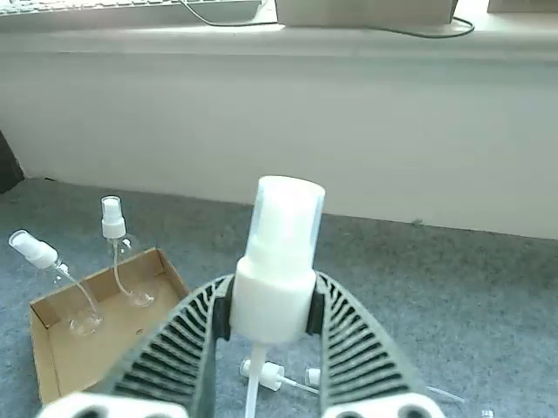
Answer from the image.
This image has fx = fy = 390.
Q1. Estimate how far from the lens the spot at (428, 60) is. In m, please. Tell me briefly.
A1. Depth: 0.425 m.

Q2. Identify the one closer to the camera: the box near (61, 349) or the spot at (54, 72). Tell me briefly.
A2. The box near (61, 349).

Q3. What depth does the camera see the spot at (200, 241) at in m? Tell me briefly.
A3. Maybe 0.566 m.

